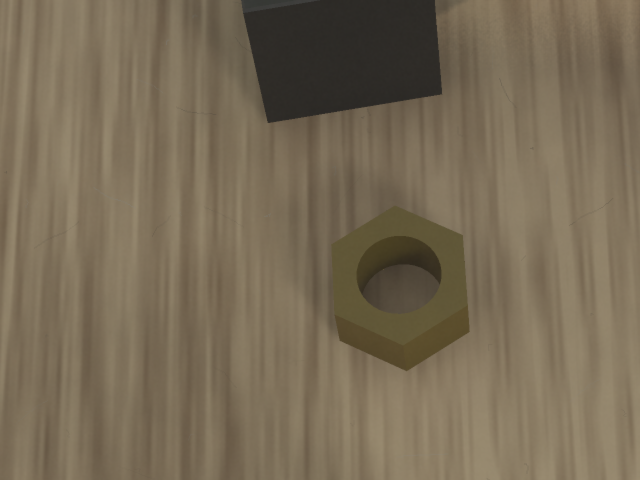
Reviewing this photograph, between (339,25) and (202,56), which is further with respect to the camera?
(202,56)

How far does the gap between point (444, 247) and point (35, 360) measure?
0.127m

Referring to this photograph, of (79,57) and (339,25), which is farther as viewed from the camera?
(79,57)

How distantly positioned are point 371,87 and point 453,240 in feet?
0.200

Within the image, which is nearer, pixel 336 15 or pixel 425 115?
pixel 336 15

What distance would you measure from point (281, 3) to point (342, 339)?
10.2cm

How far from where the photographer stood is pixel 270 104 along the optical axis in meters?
0.731

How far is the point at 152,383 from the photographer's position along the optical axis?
710mm

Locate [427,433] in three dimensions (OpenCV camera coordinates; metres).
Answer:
(0.031, 0.056, 0.696)

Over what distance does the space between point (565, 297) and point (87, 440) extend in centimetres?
14.7

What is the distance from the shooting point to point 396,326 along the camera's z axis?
68.9 centimetres

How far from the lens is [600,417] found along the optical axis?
69.4cm

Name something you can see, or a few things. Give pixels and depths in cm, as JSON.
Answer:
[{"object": "nut", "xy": [386, 250], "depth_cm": 70.8}]

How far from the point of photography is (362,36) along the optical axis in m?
0.702

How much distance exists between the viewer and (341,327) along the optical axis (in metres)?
0.699

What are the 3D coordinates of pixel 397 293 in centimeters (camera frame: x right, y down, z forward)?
(2.3, 1.6, 71.5)

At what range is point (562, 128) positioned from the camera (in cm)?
73.3

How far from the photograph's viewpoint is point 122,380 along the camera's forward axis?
2.332ft
